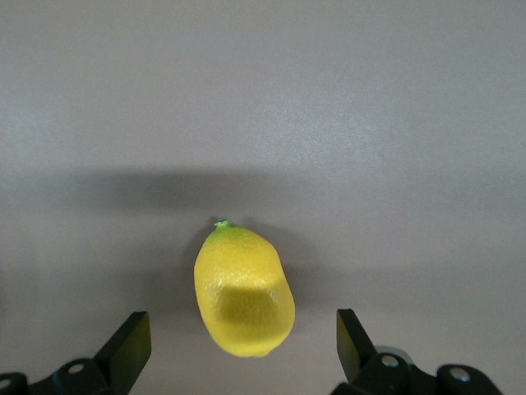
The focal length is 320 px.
Query: The lemon: how wide?
[1] 55 mm
[2] 89 mm
Result: [1] 55 mm
Query: What would the lemon measure tip to tip?
[1] 90 mm
[2] 168 mm
[3] 313 mm
[4] 48 mm
Result: [1] 90 mm
Query: At what distance from the camera does the lemon appear?
[1] 182 mm
[2] 87 mm
[3] 378 mm
Result: [1] 182 mm
